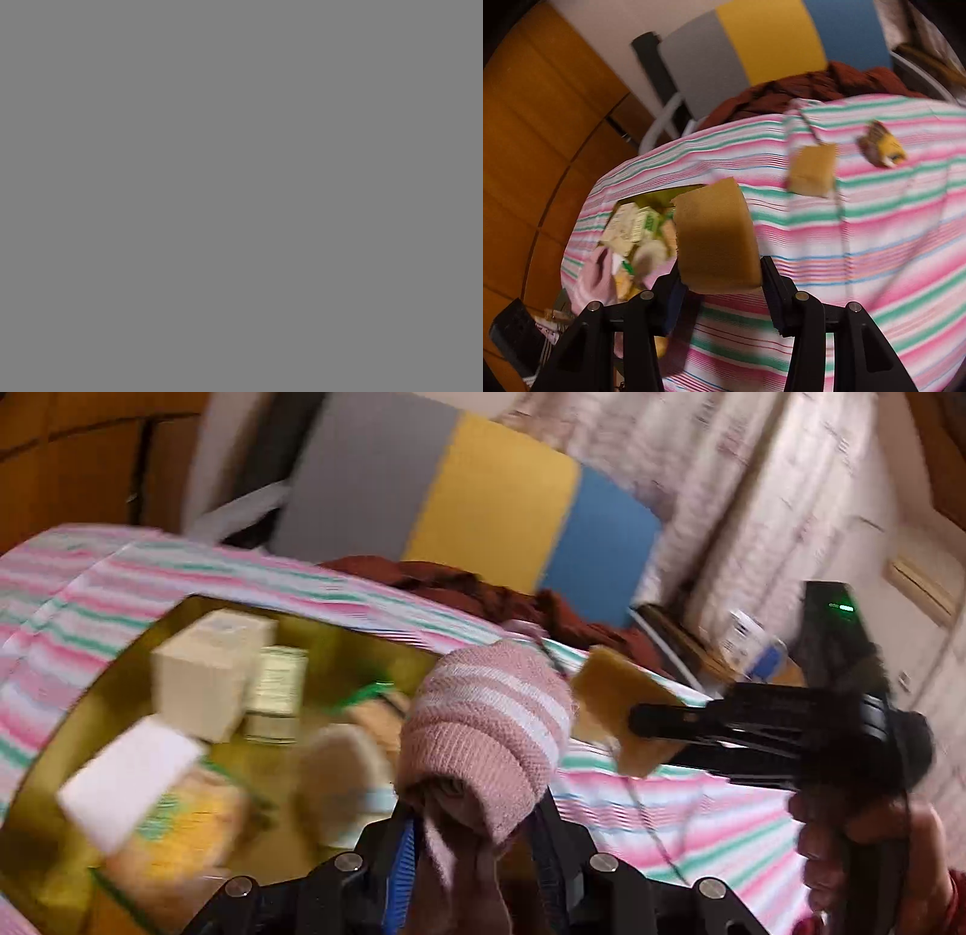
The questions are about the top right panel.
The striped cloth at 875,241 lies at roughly 0.157 metres from the camera.
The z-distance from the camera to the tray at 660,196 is 0.316 metres.
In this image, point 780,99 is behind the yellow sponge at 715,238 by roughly 0.380 metres.
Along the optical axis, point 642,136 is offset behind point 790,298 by 1.108 metres.
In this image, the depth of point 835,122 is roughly 0.265 metres.
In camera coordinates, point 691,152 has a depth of 0.403 metres.
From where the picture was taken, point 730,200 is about 0.120 metres away.
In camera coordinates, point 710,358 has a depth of 0.173 metres.
